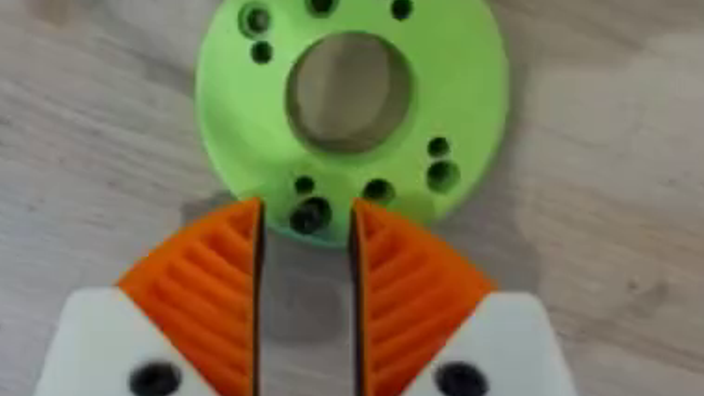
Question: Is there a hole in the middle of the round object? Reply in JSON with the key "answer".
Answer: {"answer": "yes"}

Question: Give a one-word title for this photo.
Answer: Gripper

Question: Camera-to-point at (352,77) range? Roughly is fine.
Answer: ~22 cm

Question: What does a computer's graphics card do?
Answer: It processes and produces the images shown on the screen.

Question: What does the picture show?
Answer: A gripper with orange, ridged fingers is positioned at the edge of a bright green ring-shaped part with several small holes, lying on a pale wood-look surface.

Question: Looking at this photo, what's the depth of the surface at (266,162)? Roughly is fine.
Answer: ~21 cm

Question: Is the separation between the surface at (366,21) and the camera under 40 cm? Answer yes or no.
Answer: Yes

